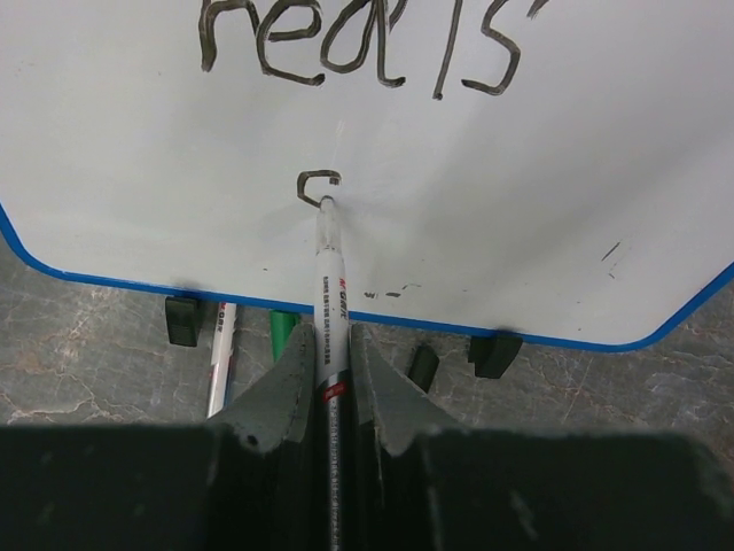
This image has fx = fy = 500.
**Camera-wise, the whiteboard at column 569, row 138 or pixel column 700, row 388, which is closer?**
the whiteboard at column 569, row 138

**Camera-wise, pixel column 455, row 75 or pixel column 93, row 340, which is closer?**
pixel column 455, row 75

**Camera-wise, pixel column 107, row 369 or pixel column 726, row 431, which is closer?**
pixel column 107, row 369

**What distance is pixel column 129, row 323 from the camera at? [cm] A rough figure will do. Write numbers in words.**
twenty-four centimetres

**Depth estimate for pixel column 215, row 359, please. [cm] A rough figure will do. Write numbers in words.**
twenty-four centimetres

